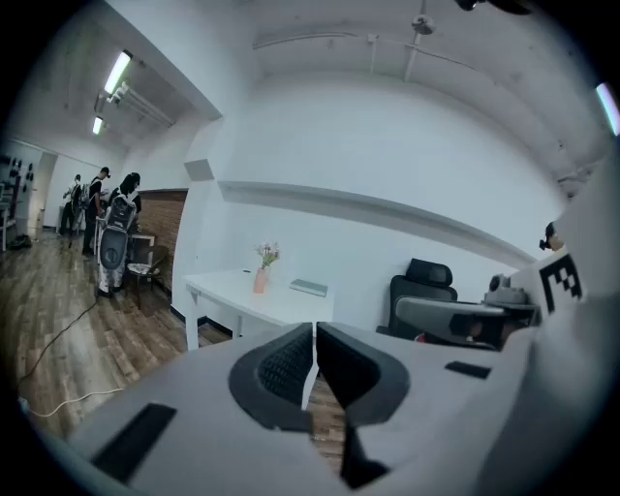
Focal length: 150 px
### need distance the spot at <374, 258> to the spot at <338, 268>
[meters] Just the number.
0.28

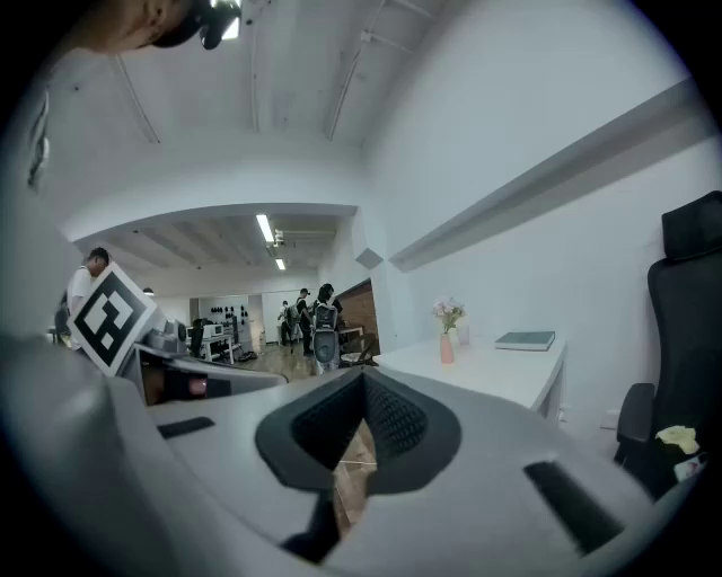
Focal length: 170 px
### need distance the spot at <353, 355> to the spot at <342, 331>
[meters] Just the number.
0.52

